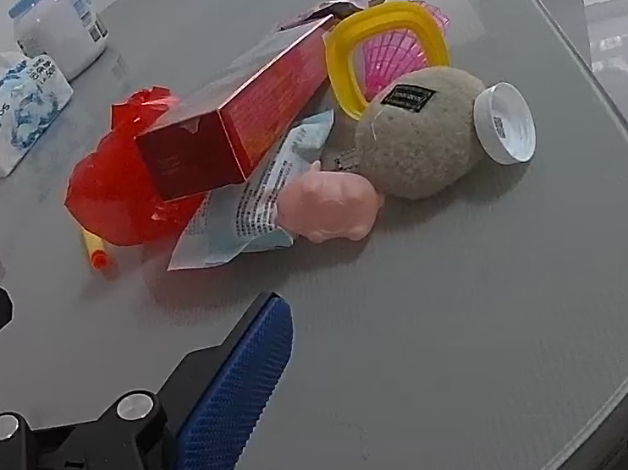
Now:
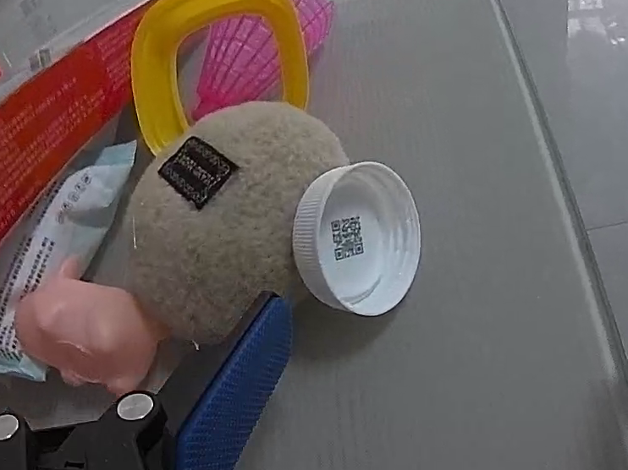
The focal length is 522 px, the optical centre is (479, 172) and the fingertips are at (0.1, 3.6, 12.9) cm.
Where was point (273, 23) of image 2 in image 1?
[417, 32]
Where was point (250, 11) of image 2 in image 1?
[398, 27]
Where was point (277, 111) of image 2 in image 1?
[442, 69]
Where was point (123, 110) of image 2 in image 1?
[314, 94]
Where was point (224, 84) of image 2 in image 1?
[387, 74]
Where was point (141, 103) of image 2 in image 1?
[335, 84]
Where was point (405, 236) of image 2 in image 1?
[525, 129]
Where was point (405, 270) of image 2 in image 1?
[529, 147]
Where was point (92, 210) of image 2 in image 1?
[310, 148]
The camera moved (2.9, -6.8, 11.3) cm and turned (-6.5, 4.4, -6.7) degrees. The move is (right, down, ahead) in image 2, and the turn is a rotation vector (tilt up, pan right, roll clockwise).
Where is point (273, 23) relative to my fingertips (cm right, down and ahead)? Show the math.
Match in image 1: (417, 32)
Lens distortion: too large to triangulate
Depth by eye ≈ 17.5 cm
Right of the camera ≈ -7.5 cm
Down from the camera ≈ -5.5 cm
Offset = (right, down, depth) - fingertips = (-7.5, -5.5, 17.5) - (0.1, 3.6, 12.9) = (-7.6, -9.1, 4.6) cm
Is that point where the fingertips would close? no
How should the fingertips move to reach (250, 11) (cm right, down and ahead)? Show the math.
Match in image 1: (398, 27)
Lens distortion: too large to triangulate
Depth by eye ≈ 17.1 cm
Right of the camera ≈ -8.4 cm
Down from the camera ≈ -5.9 cm
Offset = (right, down, depth) - fingertips = (-8.4, -5.9, 17.1) - (0.1, 3.6, 12.9) = (-8.5, -9.5, 4.2) cm
Is that point where the fingertips would close? no
